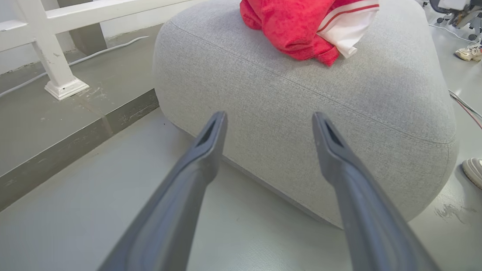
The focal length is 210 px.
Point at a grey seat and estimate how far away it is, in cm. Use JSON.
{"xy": [315, 101], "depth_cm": 29.8}
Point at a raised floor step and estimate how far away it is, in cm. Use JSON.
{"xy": [70, 140], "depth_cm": 44.3}
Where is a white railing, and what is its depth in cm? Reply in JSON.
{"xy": [48, 22], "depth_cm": 42.8}
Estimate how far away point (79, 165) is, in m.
0.468
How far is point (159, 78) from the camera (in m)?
0.420
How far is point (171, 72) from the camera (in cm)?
38.8
